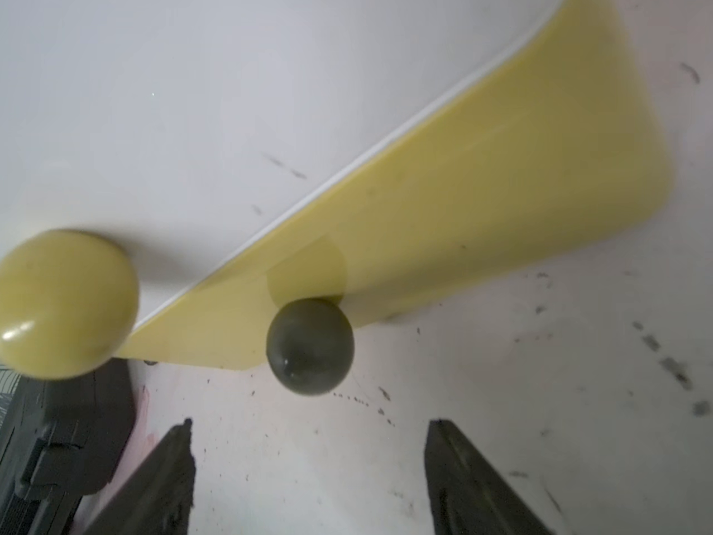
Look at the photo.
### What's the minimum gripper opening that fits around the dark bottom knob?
27 mm wide.

